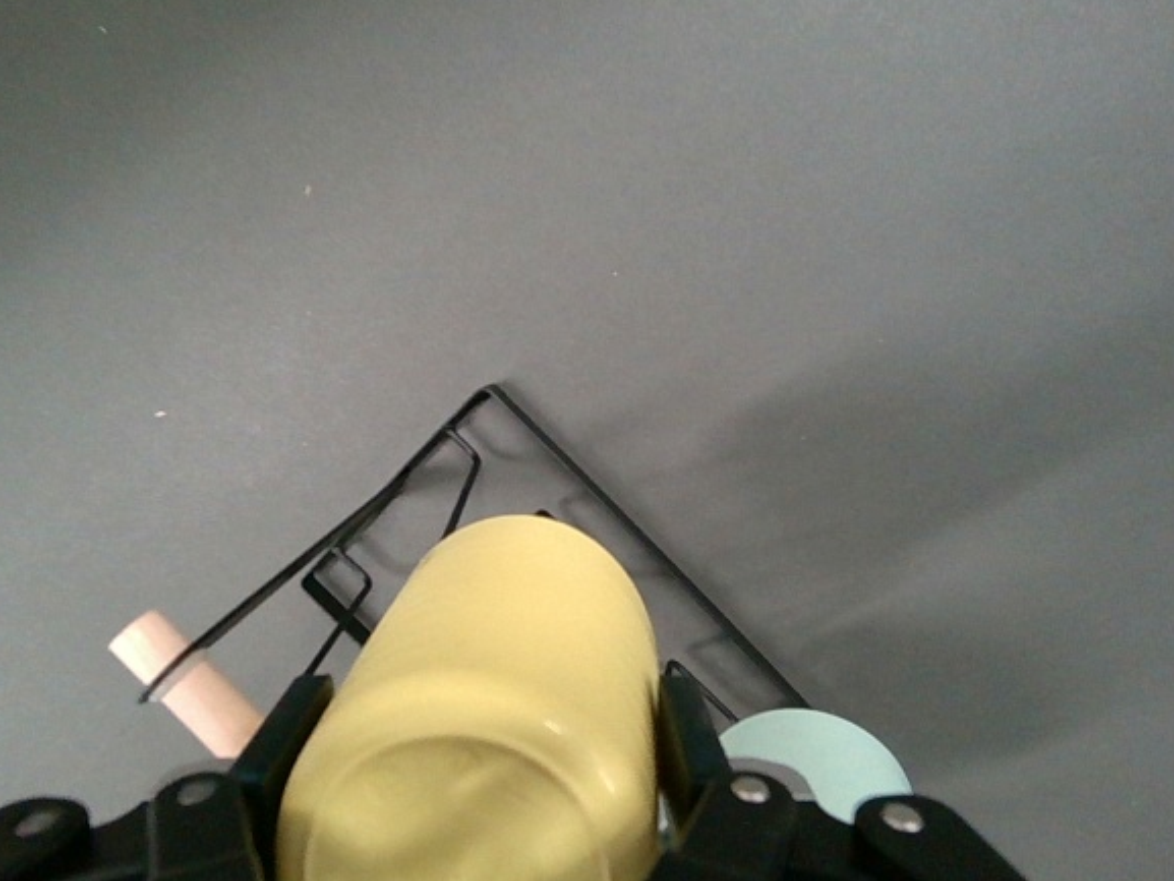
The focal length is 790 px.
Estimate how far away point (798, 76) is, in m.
0.30
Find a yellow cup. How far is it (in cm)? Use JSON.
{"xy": [485, 747], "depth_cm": 11.9}
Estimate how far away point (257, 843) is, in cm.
11.7
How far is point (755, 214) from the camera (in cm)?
30.8
